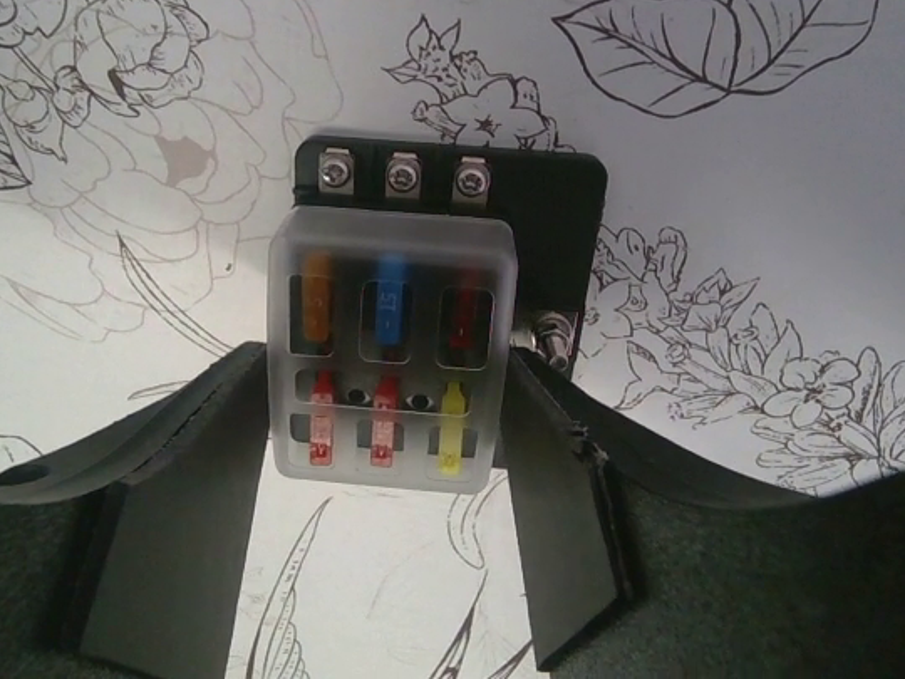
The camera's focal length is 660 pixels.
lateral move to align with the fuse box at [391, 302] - right by 5 mm
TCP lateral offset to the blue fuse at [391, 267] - right by 5 mm
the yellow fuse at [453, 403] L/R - right
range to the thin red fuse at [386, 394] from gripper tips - 12 mm
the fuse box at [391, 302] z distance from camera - 131 mm
